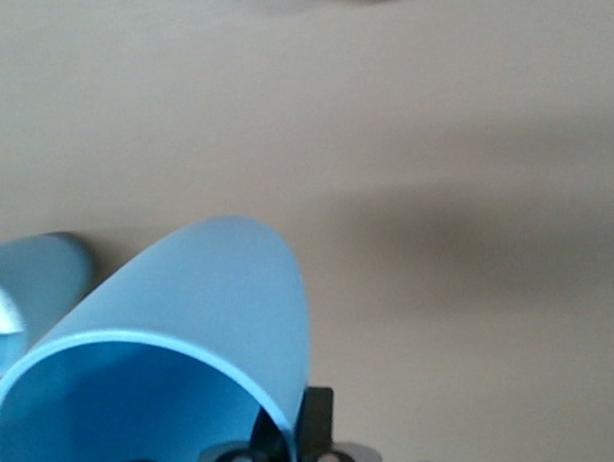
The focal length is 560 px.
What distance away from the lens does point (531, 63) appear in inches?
13.84

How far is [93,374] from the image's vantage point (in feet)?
0.55

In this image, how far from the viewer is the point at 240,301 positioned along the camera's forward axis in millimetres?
145

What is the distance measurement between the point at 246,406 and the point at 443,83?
25.5 cm

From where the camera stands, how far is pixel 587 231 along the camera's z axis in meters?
0.38

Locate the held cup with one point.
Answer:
(169, 353)

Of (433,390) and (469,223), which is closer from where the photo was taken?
(469,223)

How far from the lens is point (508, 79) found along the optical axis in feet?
1.17

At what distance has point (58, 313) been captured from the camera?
0.40 meters

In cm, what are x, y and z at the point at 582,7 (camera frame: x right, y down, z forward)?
(17.2, -13.9, 33.7)

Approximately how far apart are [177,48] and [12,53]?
0.396ft

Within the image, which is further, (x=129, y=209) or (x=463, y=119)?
(x=129, y=209)

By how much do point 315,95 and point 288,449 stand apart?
28.4cm

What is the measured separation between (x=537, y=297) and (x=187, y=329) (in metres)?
0.34

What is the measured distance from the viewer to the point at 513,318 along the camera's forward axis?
40.8 centimetres

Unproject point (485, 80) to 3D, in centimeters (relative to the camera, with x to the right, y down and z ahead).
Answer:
(11.7, -9.8, 35.9)

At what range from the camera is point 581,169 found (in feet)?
1.20

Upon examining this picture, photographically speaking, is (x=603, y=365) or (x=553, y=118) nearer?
(x=553, y=118)
